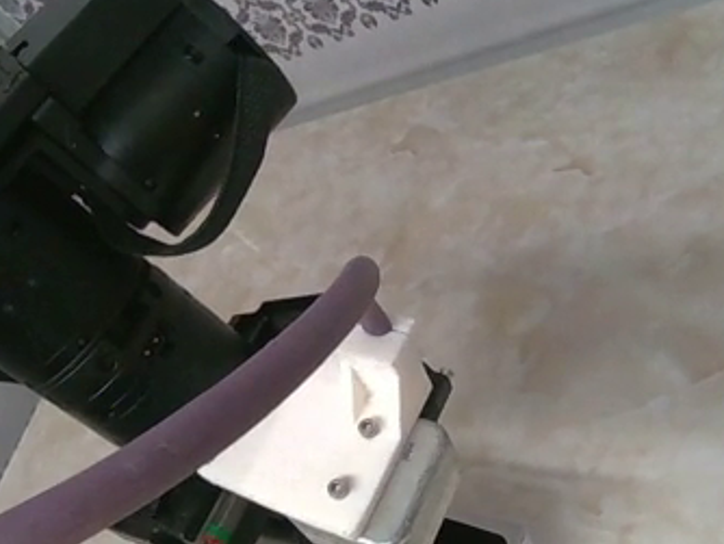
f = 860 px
[request] How far would I have to move to get from the point at 167,519 to the point at 118,313 in a straight line?
A) 2.9 inches
B) 12.7 inches
C) 6.0 inches
D) 26.8 inches
[reply] A
[request] What's the spatial distance between the point at 588,503 and the point at 668,525?
A) 1.0 inches
B) 1.6 inches
C) 3.7 inches
D) 2.4 inches
[reply] B
[request] please estimate depth for the point at 588,503
A) 33.2 inches
B) 15.3 inches
[reply] B
[request] What's the depth of the point at 167,519 in this frame?
A) 3.5 inches
B) 10.8 inches
C) 6.2 inches
[reply] B
